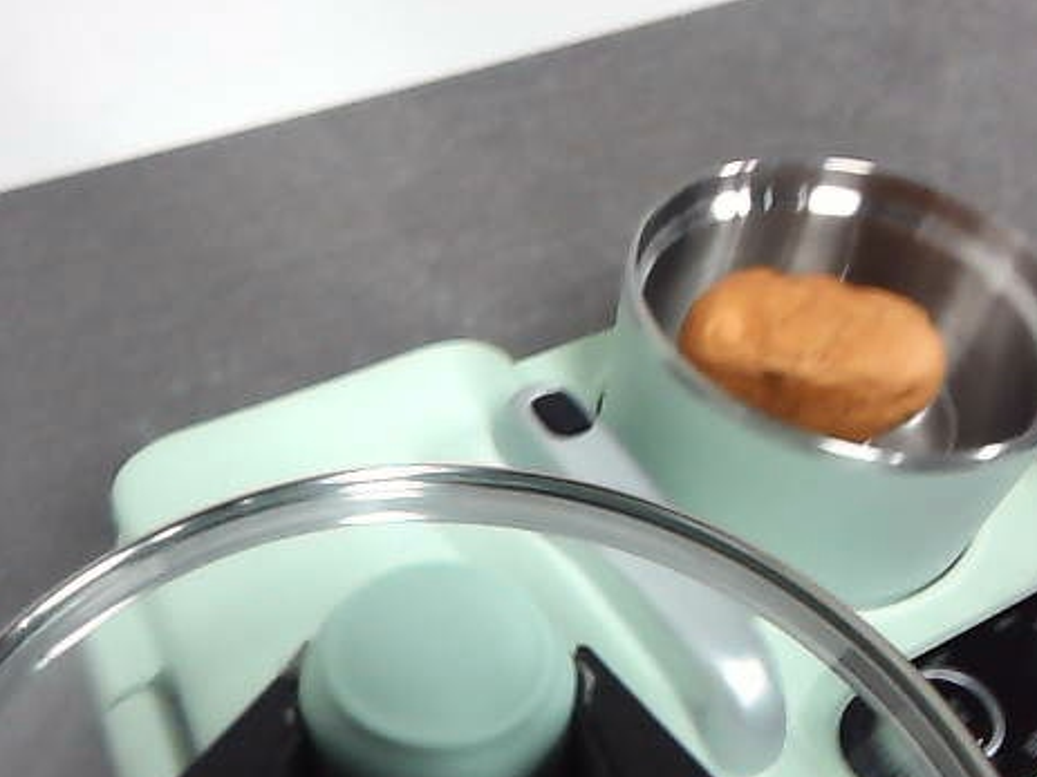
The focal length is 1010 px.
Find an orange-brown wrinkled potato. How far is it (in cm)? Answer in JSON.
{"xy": [838, 359], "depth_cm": 34.8}
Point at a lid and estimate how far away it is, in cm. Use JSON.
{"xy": [113, 684], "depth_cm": 16.8}
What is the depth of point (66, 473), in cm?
48.0
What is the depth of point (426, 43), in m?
0.69
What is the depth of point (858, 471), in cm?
31.2
